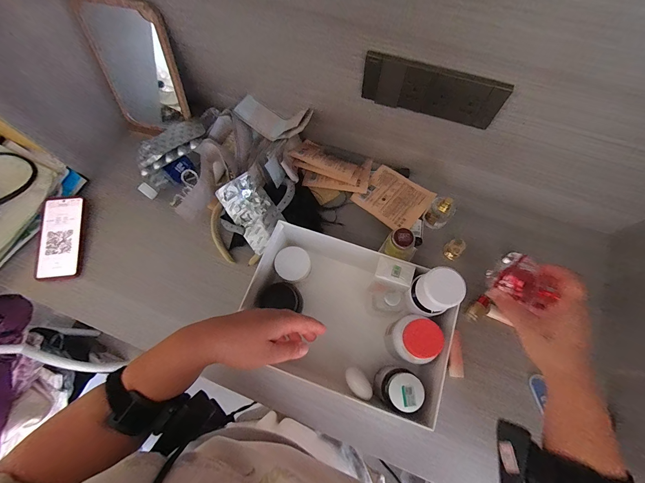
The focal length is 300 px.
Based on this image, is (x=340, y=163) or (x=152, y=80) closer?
(x=340, y=163)

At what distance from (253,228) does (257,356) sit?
0.824 ft

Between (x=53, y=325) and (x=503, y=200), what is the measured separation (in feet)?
4.479

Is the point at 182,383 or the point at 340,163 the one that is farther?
the point at 340,163

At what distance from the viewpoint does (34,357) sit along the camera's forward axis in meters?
0.842

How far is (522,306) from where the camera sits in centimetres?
36.4

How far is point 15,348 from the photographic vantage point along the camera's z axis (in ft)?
2.616

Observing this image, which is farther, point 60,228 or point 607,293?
point 60,228

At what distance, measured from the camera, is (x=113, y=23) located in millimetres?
510

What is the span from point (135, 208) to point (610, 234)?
0.869 meters

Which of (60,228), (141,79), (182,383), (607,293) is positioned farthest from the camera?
(141,79)

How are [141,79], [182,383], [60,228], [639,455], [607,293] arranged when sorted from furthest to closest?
[141,79], [60,228], [607,293], [639,455], [182,383]

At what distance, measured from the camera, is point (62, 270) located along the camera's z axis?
0.549 meters

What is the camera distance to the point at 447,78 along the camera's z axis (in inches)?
15.59

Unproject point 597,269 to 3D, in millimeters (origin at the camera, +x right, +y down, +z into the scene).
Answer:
(490, 50, 527)

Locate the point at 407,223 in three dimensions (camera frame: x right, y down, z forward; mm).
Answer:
(157, -33, 547)

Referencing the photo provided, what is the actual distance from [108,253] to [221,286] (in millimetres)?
217

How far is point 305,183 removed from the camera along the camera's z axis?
58.1cm

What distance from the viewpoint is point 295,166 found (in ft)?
1.844

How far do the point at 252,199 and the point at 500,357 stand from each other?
492mm

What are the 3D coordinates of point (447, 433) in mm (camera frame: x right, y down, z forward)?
(193, 297, 459)

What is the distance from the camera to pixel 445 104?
42.2 centimetres

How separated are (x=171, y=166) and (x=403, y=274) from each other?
46.0 centimetres
